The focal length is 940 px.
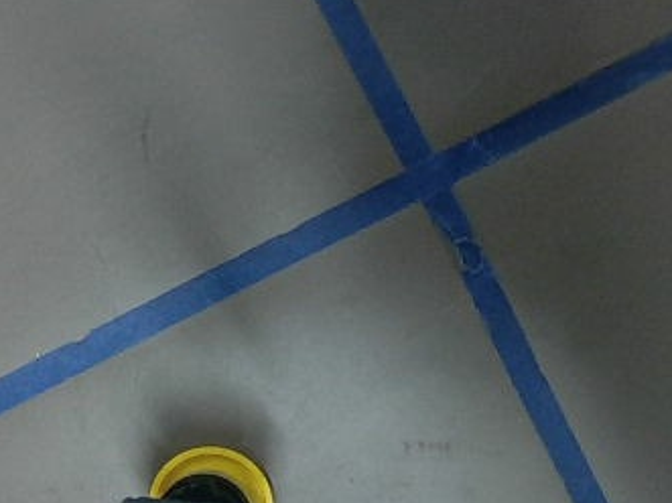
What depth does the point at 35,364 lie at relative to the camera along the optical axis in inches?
10.00

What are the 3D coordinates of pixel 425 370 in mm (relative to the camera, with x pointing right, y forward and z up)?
(24, 254, -32)

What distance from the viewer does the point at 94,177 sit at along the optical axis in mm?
251

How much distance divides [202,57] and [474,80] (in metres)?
0.071

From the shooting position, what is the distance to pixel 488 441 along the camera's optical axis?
25.6 cm

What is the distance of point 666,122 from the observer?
0.246 metres

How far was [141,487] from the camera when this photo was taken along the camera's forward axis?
25.6 cm

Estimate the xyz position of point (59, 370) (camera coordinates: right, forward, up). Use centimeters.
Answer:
(-7.5, 25.4, -3.2)

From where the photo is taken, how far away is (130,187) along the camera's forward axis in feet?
0.823

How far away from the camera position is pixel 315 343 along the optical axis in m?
0.254

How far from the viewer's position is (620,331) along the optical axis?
9.86 inches

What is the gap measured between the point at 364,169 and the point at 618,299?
76mm

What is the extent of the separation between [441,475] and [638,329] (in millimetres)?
67

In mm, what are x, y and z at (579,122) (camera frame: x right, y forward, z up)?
(64, 247, 34)

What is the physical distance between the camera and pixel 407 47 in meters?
0.247

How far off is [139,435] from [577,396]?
12.0 centimetres

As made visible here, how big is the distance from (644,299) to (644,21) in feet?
0.237

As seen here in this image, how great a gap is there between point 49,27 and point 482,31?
0.366 ft
